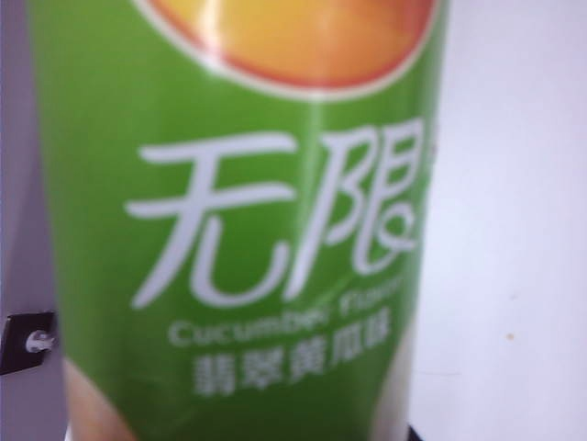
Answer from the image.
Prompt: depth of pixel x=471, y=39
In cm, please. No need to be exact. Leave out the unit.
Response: 28

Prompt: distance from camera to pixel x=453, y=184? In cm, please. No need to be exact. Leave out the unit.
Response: 26

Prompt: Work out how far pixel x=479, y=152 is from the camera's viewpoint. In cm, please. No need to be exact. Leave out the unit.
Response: 26

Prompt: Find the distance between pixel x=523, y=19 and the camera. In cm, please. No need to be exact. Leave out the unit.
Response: 27

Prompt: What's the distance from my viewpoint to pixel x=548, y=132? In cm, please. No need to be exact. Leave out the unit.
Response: 26

